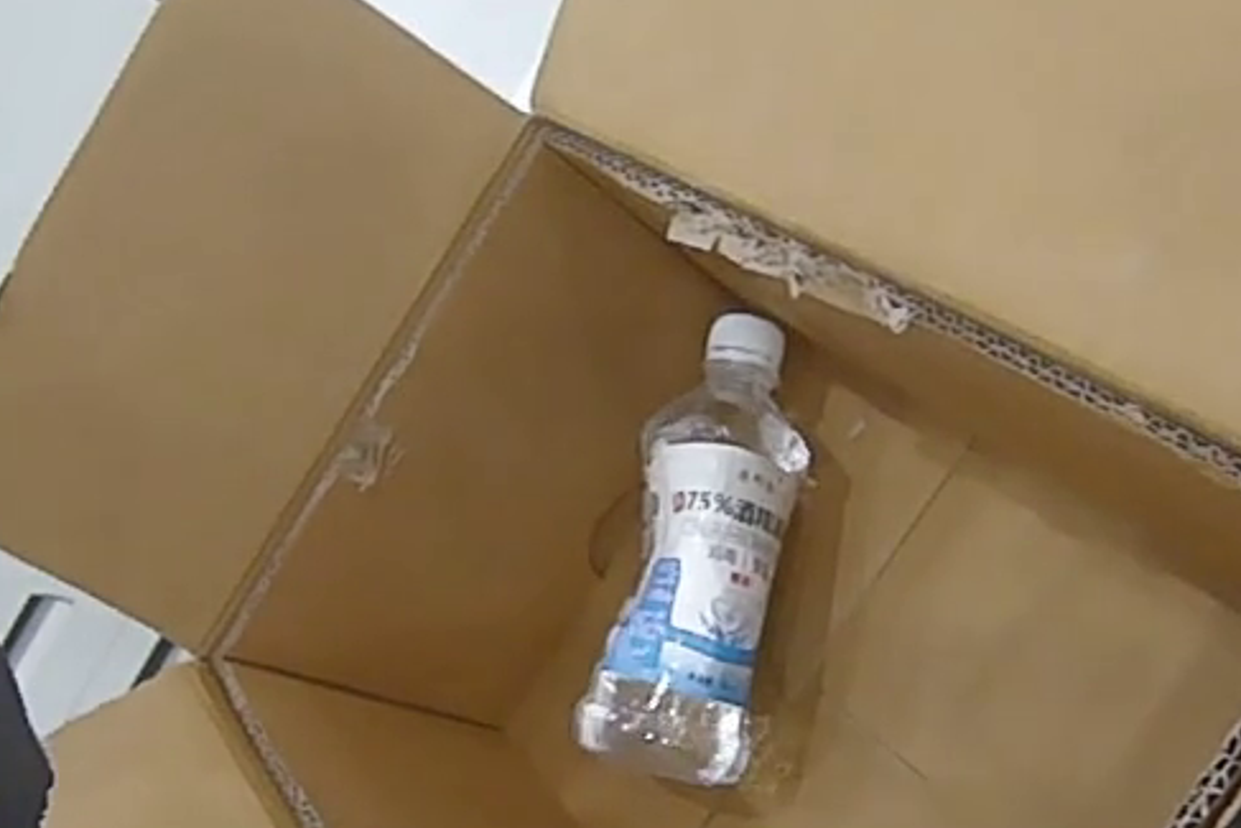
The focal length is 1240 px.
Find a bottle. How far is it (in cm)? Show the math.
Location: (724, 470)
Opposite edges: (654, 773), (763, 320)
Size in pixels = sqrt((763 - 654)^2 + (773 - 320)^2) = 466 px
True size ≈ 16.9 cm
Depth = focal length * true size / size in pixels = 1240 * 16.9 / 466 = 45.0 cm
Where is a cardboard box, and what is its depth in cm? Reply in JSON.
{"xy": [1155, 161], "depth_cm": 24.7}
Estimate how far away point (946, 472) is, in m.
0.45
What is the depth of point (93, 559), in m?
0.43
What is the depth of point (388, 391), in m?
0.44
